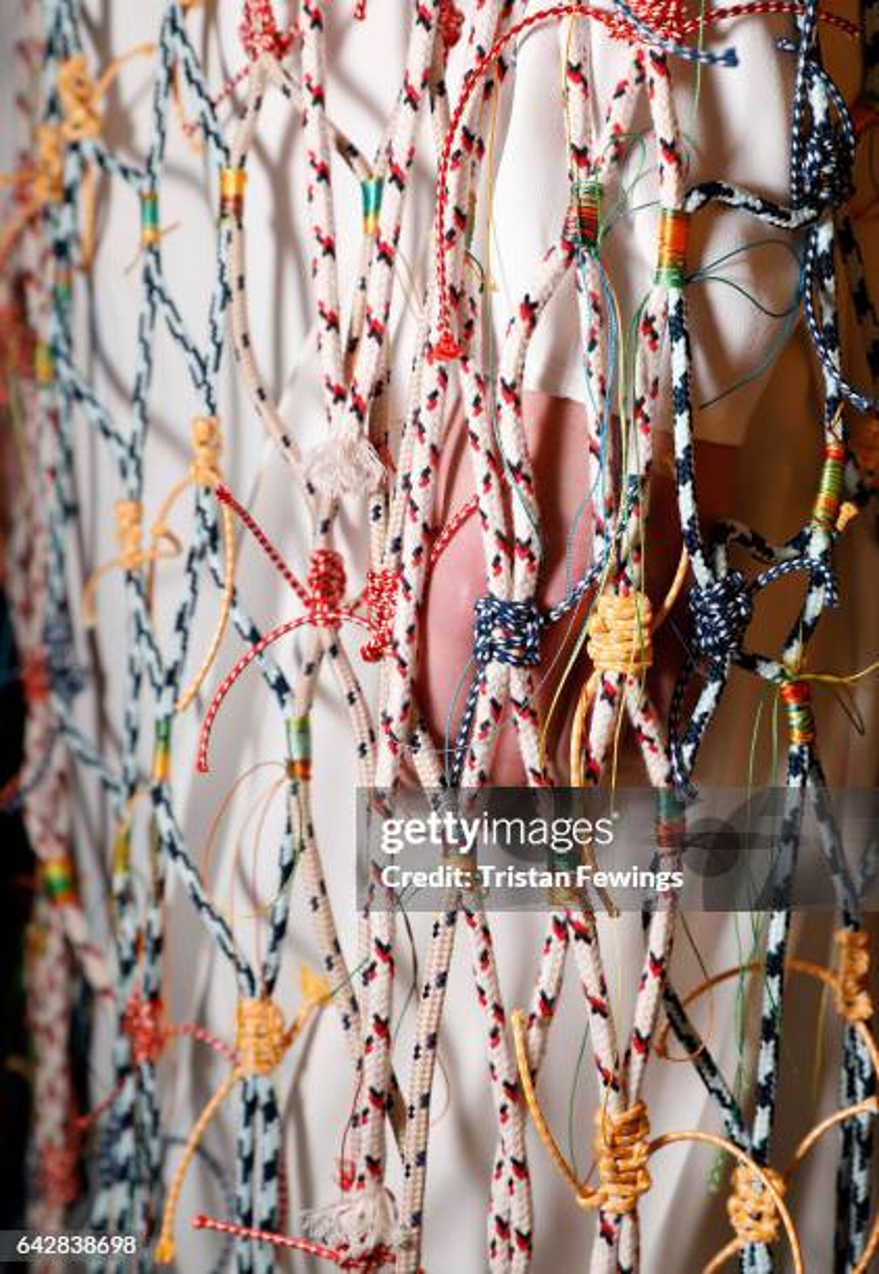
**what is distance of the macrame knot at (621, 1158) to the camera
Report lengths in inches. No need to be exact.**
I'd say 31 inches.

**Give me the range from the camera to the orange thread wrapping at (671, 246). Report lengths in inches. No need to be exact.**
I'd say 29 inches.

**How much distance lies between the knot in rope at (823, 140) and the blue knot at (721, 615), point to point? Report lengths in inches. No need to be exact.**
Best guess: 7 inches.

**Can you tell me whether the knot in rope at (823, 140) or the yellow and orange knot at (248, 1064) is closer to the camera?**
That's the knot in rope.

**What is the direct line distance between the yellow and orange knot at (248, 1064) and the orange thread wrapping at (671, 246)? Report lengths in inches. No need to be exact.**
16 inches

**What depth does the camera see pixel (657, 579) at? Report lengths in inches. No need to be exact.**
It's roughly 31 inches from the lens.

**In this photo, does the blue knot at (721, 615) lie less than 16 inches from the point the shot was taken from?**
No

